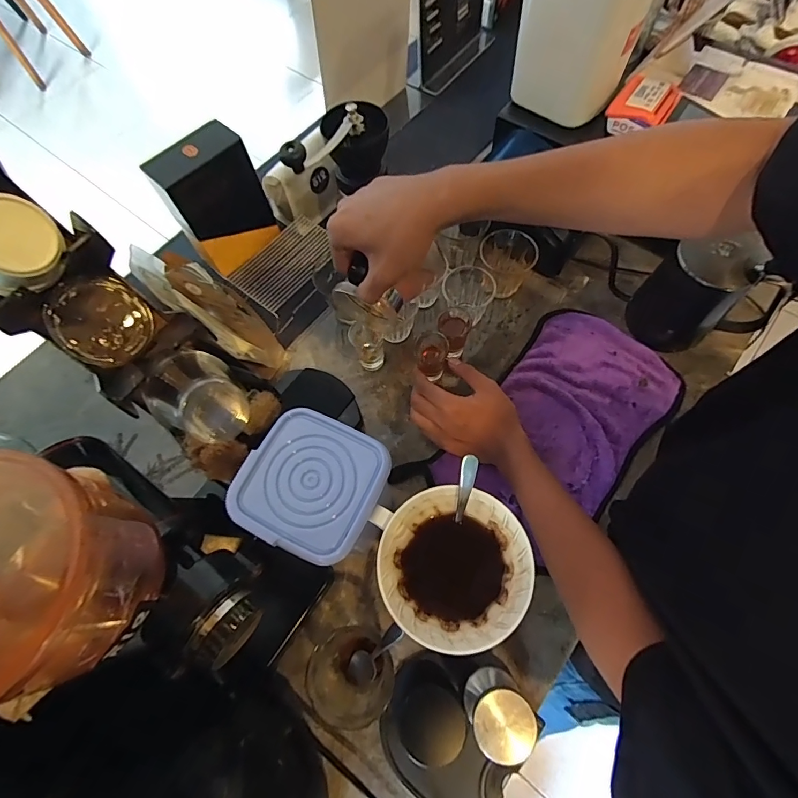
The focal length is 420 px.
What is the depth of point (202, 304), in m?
0.503
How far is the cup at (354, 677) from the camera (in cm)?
41.6
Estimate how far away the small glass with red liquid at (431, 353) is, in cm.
53.5
